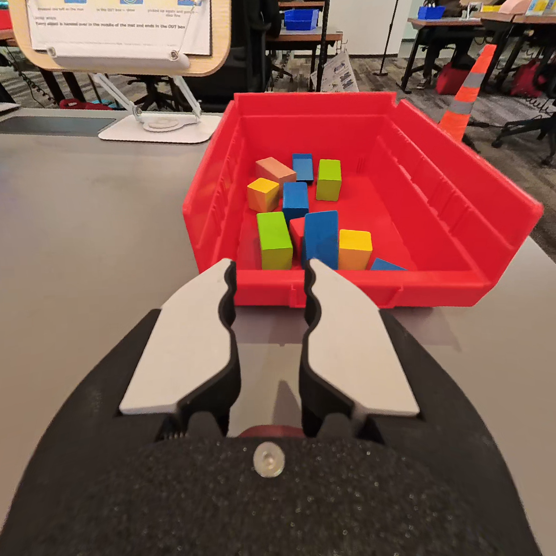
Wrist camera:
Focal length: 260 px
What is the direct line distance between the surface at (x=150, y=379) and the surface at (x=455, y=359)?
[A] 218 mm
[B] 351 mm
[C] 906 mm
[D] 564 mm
A
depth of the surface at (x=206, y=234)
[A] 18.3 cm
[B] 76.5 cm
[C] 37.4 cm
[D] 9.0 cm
A
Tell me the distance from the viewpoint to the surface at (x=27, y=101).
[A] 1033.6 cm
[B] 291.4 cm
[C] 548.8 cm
B
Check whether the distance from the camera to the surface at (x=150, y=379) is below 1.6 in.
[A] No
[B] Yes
A
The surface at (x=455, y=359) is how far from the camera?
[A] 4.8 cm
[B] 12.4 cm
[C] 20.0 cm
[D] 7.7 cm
C
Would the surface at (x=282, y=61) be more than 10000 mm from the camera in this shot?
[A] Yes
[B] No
B
